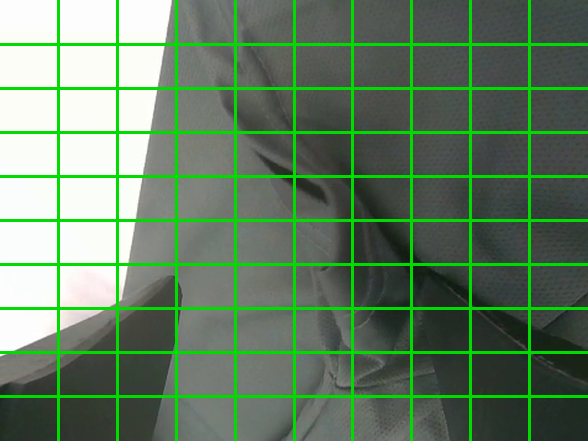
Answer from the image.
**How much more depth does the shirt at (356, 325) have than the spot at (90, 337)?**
approx. 66 mm

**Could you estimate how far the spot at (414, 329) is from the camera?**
approx. 158 mm

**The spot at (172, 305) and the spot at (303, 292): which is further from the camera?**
the spot at (303, 292)

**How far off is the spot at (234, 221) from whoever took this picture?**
approx. 190 mm

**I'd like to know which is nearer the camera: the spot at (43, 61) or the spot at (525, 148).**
the spot at (525, 148)

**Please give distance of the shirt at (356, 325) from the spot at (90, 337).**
approx. 91 mm

